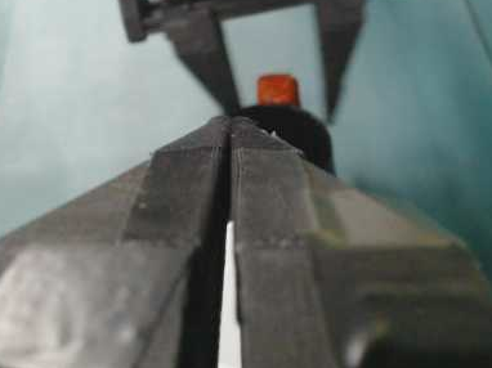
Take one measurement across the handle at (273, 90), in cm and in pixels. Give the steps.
Real size ~ 2.3 cm
Opposite edges: (256, 90), (299, 90)
Apparent size = 299 - 256 = 43 px
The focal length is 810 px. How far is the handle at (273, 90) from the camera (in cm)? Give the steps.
Depth = focal length * real size / apparent size = 810 * 2.3 / 43 = 43.3 cm
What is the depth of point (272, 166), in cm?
9.6
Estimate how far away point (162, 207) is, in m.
0.079
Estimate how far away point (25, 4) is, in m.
0.654
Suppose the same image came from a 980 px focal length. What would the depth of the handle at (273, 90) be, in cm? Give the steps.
Depth = focal length * real size / apparent size = 980 * 2.3 / 43 = 52.4 cm
